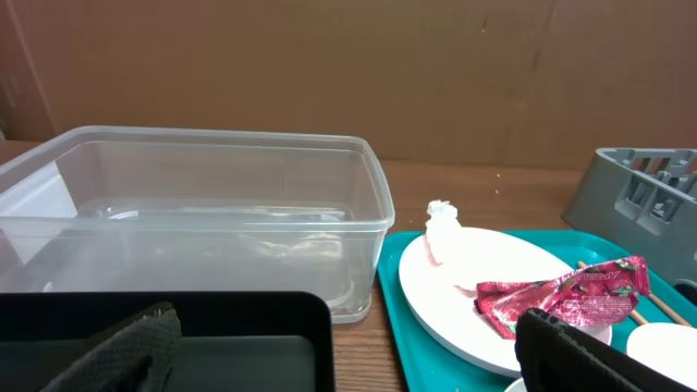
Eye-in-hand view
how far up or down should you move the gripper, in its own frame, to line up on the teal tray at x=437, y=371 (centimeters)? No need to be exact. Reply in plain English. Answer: The TCP, moving up or down in the tool frame to center on the teal tray at x=437, y=371, needs to go 16 centimeters down.
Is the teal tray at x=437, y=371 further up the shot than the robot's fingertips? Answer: No.
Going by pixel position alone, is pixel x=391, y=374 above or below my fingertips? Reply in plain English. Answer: In the picture, pixel x=391, y=374 is below the fingertips.
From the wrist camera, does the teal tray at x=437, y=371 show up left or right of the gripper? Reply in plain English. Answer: Relative to the end effector, the teal tray at x=437, y=371 falls on the right.
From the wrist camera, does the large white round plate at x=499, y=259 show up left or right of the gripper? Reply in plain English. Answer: Relative to the end effector, the large white round plate at x=499, y=259 falls on the right.
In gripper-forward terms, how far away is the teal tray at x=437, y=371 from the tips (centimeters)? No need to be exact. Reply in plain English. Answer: In the pointing direction, the distance still to close between the jaws and the teal tray at x=437, y=371 is 11 centimeters.
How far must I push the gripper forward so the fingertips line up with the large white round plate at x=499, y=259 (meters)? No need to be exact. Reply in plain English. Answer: Looking down the gripper's axis, the fingertips are behind the large white round plate at x=499, y=259 by 0.24 meters.
